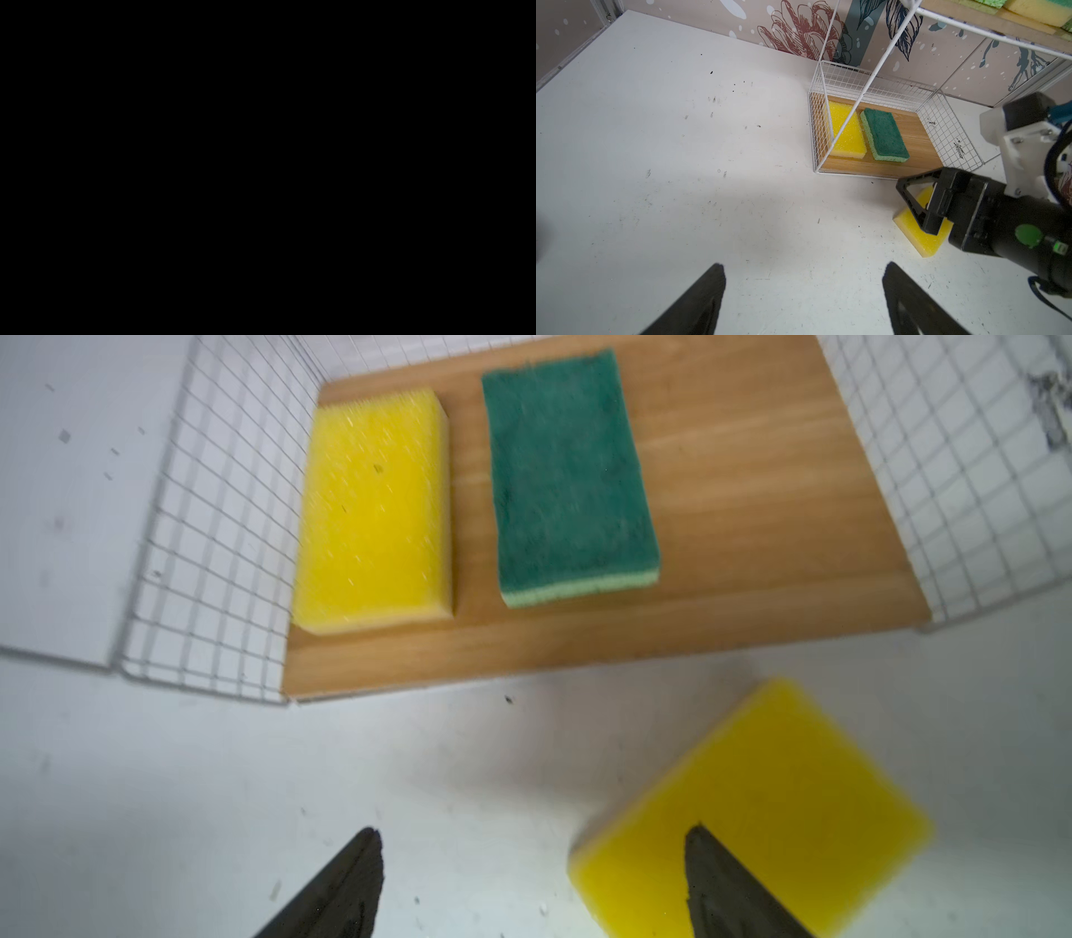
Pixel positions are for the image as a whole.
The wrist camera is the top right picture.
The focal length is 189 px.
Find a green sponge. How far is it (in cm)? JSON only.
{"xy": [883, 139], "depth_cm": 37.6}
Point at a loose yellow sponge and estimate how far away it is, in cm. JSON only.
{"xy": [921, 243], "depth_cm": 29.7}
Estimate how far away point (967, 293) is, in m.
0.293
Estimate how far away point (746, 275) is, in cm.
23.2
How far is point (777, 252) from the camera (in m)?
0.253
